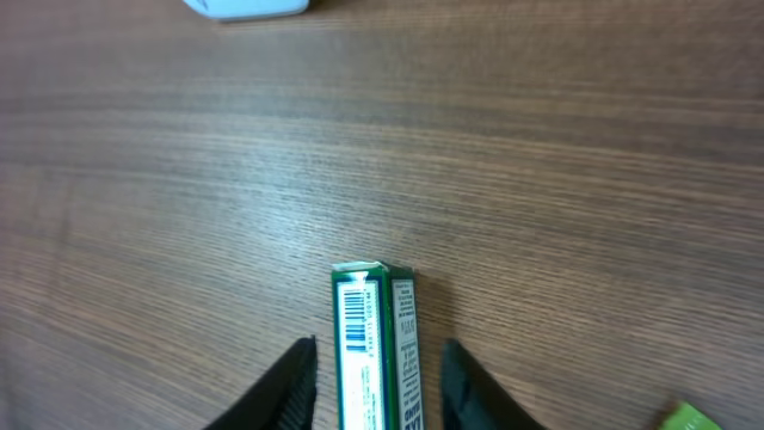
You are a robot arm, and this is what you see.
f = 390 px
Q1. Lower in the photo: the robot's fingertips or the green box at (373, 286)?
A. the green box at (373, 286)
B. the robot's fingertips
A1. B

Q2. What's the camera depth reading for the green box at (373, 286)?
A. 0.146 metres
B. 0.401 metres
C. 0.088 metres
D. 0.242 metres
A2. A

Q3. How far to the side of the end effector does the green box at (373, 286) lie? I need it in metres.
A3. Left by 0.002 metres

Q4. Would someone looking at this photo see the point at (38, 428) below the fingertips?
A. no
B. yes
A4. B

